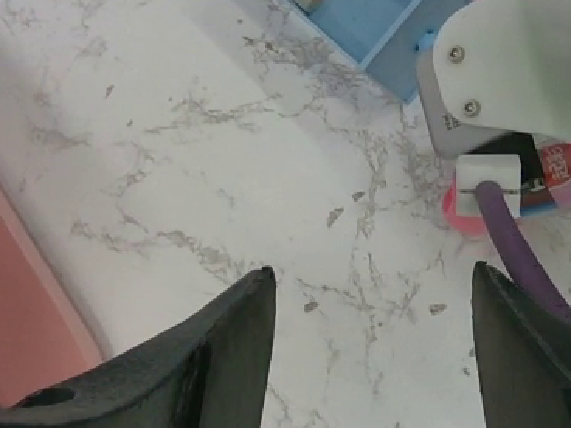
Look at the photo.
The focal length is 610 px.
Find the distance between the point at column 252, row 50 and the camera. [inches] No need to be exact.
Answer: Its depth is about 18 inches.
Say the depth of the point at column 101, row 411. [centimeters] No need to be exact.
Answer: It's roughly 7 centimeters from the lens.
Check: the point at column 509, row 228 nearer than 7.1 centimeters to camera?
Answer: no
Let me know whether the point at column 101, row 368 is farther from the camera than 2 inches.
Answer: yes
